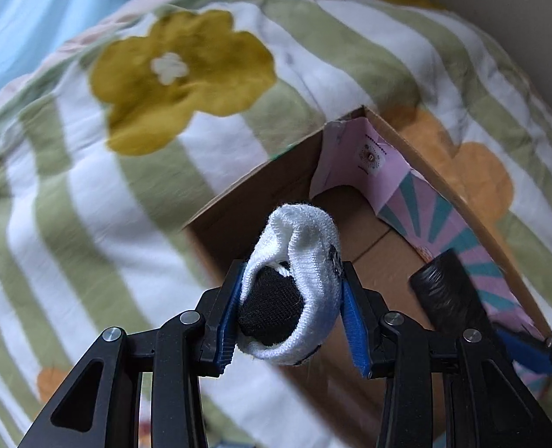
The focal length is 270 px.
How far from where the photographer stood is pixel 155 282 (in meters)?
0.25

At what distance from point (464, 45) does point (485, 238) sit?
1.083 feet

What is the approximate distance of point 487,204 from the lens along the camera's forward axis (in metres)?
0.26

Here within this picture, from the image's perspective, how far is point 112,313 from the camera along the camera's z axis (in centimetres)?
24.4

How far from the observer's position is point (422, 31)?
0.26m

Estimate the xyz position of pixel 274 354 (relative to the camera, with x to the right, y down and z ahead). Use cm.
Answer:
(-0.1, 4.5, 8.4)

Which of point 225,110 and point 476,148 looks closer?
point 225,110

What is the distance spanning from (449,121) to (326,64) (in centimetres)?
18.1

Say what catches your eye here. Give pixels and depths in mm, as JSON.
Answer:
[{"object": "black roll", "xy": [445, 287], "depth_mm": 119}, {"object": "open cardboard box", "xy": [248, 212], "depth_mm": 212}, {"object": "rolled white sock", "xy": [297, 282], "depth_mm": 92}]

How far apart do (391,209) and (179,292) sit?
22.4 centimetres

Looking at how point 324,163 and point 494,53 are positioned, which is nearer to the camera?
point 324,163

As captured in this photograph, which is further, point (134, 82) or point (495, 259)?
point (134, 82)

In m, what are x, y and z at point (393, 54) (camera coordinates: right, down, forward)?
(0.143, -0.208, 0.259)

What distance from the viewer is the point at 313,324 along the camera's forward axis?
86 mm

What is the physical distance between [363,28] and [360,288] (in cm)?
34.5

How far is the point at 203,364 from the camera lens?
69 millimetres

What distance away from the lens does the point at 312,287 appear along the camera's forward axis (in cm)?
9.0

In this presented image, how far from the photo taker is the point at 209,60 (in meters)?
0.29
